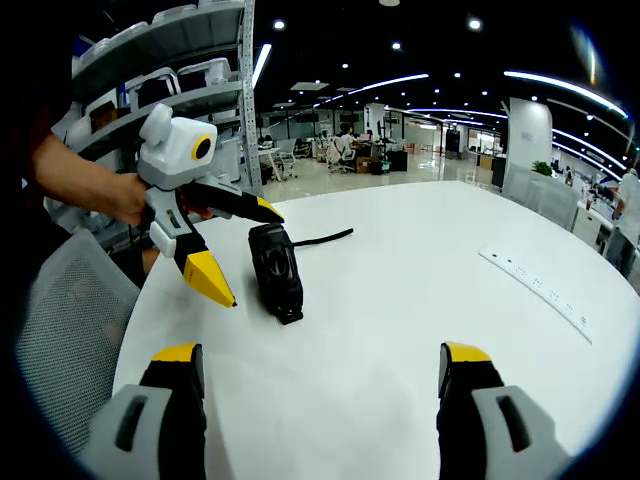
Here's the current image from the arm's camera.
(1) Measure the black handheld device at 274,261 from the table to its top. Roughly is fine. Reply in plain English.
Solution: As it sits, the black handheld device at 274,261 is 8 centimeters tall.
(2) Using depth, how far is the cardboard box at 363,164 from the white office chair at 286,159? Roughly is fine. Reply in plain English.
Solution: The vector from the cardboard box at 363,164 to the white office chair at 286,159 has a length of 176 centimeters.
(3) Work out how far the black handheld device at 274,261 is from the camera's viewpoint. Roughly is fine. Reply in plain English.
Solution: The scene depth at the black handheld device at 274,261 is 21 centimeters.
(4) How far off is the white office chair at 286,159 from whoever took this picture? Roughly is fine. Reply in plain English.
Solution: The camera sees the white office chair at 286,159 at a depth of 451 centimeters.
